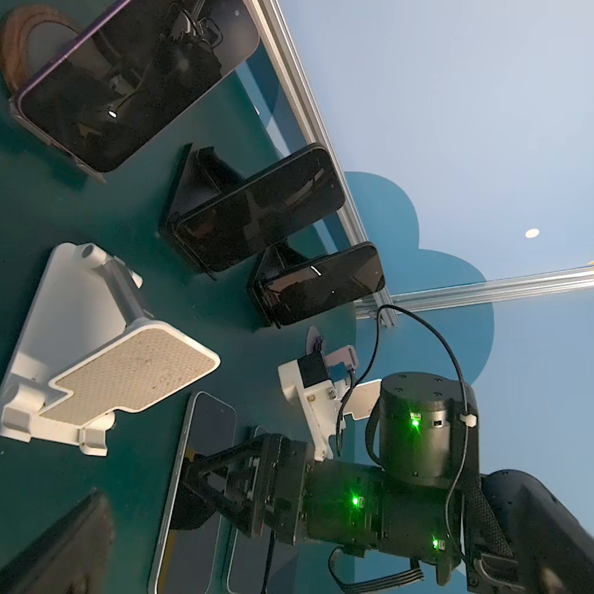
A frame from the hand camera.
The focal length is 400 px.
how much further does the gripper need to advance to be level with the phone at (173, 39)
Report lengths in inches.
7.8 inches
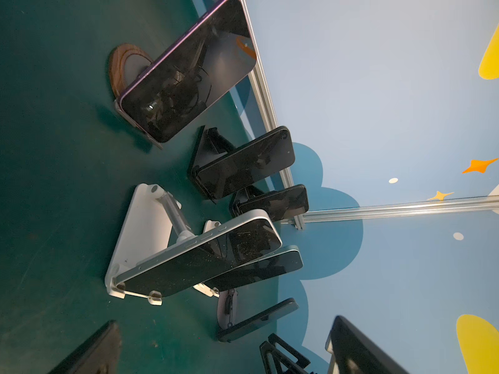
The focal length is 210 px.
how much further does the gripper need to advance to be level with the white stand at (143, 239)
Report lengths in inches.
4.7 inches
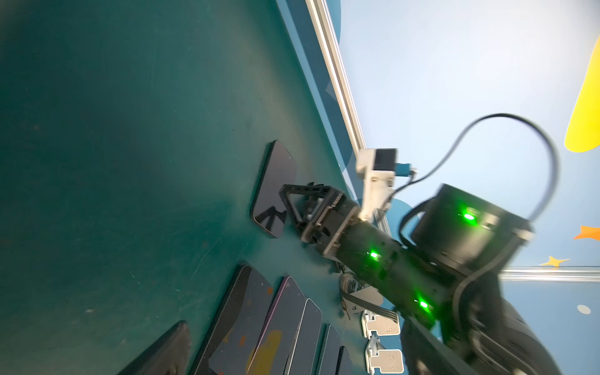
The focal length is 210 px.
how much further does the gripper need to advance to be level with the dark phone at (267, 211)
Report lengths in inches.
8.0 inches
